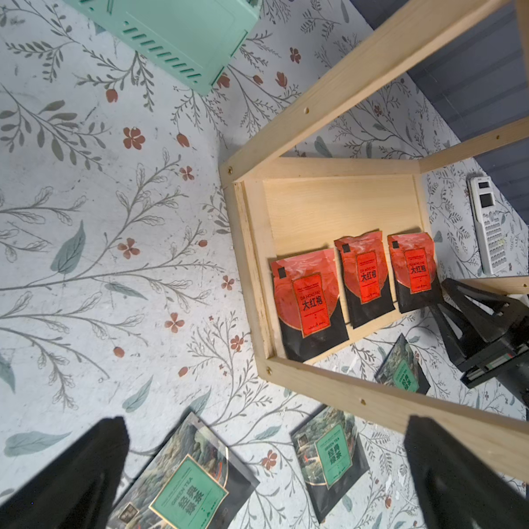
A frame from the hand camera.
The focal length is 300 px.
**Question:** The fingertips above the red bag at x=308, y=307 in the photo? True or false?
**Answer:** False.

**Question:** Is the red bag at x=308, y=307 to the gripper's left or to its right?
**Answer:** Right, no doubt.

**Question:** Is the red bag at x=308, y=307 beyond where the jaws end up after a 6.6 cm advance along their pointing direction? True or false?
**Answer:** true

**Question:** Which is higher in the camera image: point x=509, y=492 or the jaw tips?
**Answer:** The jaw tips are higher in the camera image.

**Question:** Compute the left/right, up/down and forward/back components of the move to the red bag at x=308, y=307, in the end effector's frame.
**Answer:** It's 4.2 cm to the right, 6.8 cm down and 16.3 cm forward in the gripper's frame.

